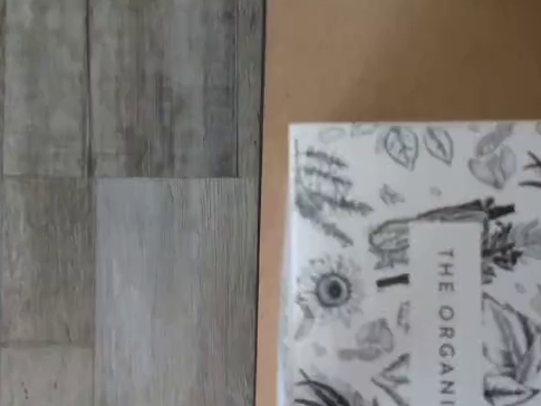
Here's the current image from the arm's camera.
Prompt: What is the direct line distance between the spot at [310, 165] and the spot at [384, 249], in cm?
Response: 2.3

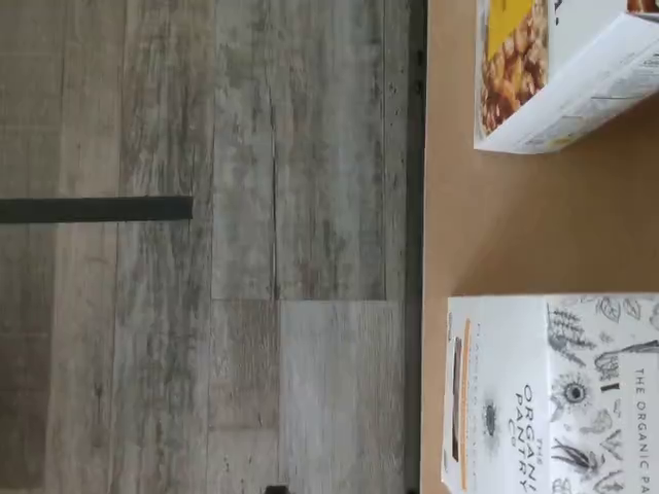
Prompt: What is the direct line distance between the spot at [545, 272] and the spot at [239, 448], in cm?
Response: 25.5

